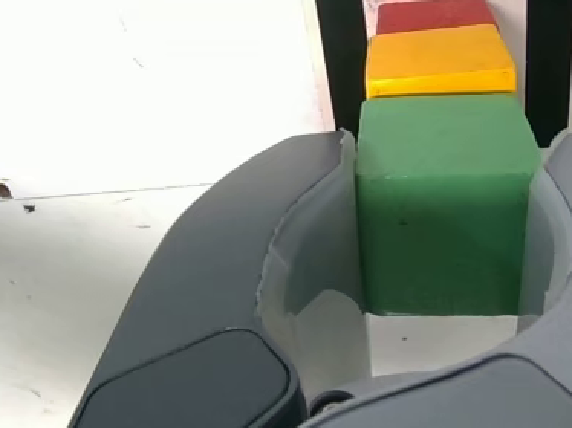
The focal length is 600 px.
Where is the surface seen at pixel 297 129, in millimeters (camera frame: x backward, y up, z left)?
(-257, 37, -5)

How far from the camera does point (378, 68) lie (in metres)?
0.162

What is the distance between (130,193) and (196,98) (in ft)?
0.202

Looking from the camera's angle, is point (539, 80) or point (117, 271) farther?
point (117, 271)

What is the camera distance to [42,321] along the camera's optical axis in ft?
1.144

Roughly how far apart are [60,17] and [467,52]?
0.166 meters

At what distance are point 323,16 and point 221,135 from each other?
7.0 centimetres

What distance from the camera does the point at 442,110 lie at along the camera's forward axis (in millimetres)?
137

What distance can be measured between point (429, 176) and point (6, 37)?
209 mm

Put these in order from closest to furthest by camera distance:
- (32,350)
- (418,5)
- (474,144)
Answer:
(474,144)
(418,5)
(32,350)

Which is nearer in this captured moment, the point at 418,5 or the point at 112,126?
the point at 418,5

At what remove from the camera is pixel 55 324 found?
34.9 cm

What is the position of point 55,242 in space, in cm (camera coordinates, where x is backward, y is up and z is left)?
(-31.4, -1.4, 11.4)

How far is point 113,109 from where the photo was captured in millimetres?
266

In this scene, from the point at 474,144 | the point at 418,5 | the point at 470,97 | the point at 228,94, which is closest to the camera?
the point at 474,144

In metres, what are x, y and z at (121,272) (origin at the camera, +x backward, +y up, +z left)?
(-0.319, -0.030, 0.083)

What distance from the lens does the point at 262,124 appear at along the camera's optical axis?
25.9 centimetres

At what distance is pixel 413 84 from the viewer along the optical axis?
0.154m

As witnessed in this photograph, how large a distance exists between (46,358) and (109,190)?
0.134m

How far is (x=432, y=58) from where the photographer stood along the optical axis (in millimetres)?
162

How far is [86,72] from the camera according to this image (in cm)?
25.8

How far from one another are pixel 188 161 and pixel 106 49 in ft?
0.190

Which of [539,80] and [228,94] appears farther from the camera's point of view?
[228,94]
